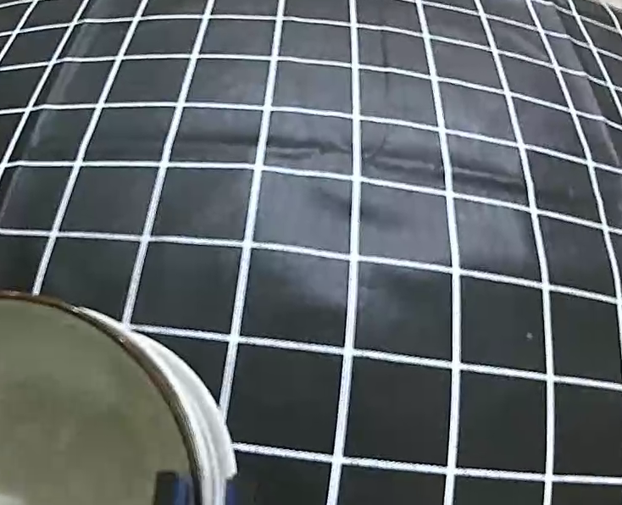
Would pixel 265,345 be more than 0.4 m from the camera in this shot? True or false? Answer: false
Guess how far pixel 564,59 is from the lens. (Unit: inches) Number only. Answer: 14
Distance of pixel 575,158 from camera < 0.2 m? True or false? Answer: false
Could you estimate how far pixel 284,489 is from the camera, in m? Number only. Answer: 0.20
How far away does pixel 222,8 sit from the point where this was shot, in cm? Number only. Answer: 35
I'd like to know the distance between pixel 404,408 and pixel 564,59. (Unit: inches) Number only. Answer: 12
